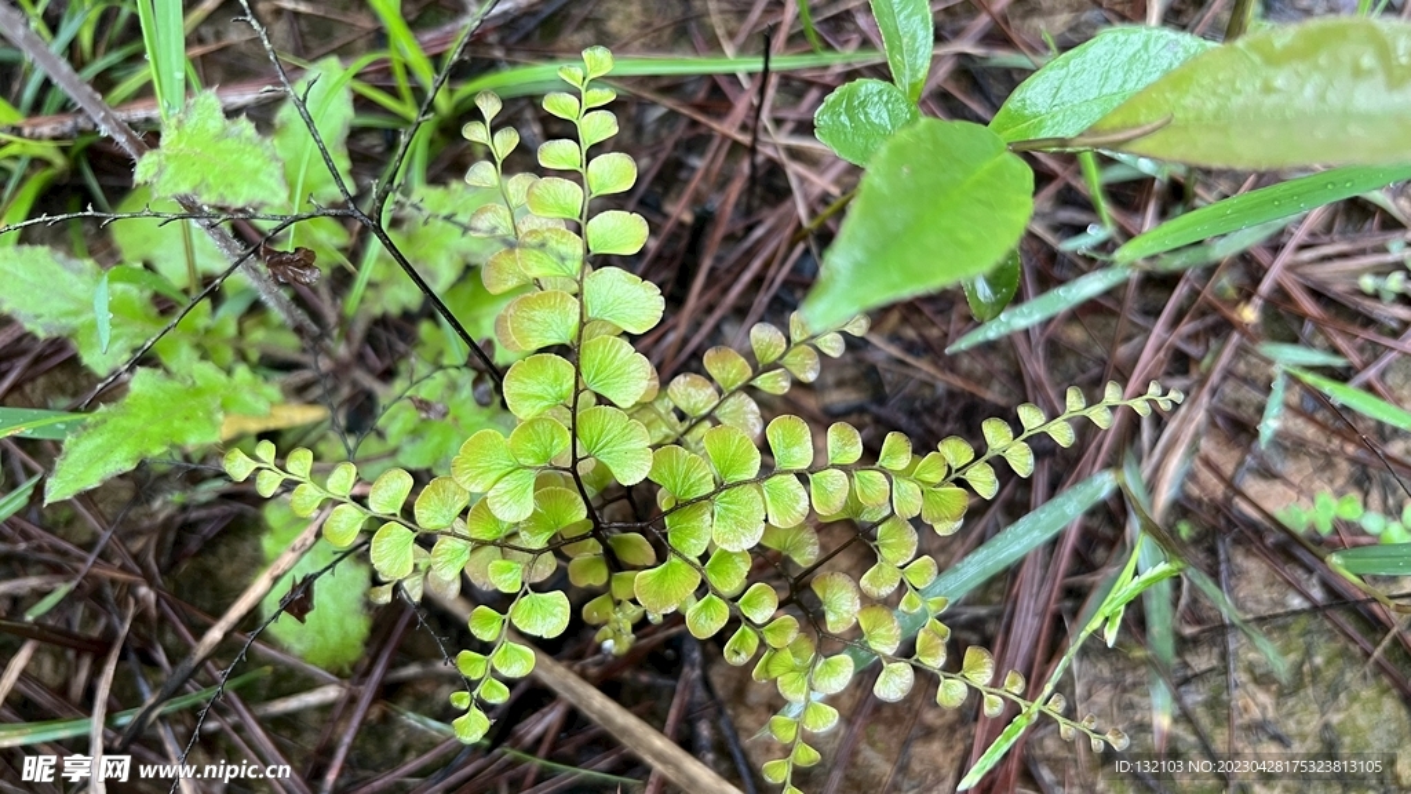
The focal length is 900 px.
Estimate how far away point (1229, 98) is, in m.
0.14
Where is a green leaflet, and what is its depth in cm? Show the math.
Pixel: (923, 221)
Endpoints: (805, 317), (1005, 150)
Apparent size = sqrt((1005 - 805)^2 + (317 - 150)^2) = 261 px
Physical size: about 4.0 cm
Depth = focal length * physical size / apparent size = 900 * 4.0 / 261 = 13.8 cm
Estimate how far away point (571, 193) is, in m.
0.20
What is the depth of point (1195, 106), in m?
0.14
